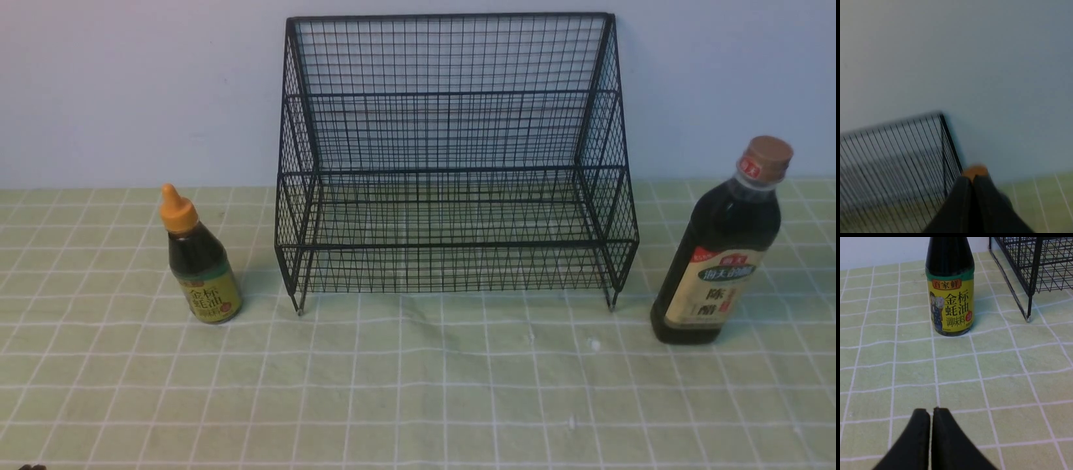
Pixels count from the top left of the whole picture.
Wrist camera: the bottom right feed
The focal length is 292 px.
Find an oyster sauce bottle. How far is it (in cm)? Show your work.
Location: (951, 301)
Edge pixels: (927, 286), (973, 286)
Size in the image = 973 − 927 = 46 px
Physical size ≈ 5.3 cm
Depth = focal length × physical size / size in the image = 292 × 5.3 / 46 = 33.6 cm
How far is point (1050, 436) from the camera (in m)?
0.256
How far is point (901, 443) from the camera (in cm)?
8.7
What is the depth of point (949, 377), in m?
0.320
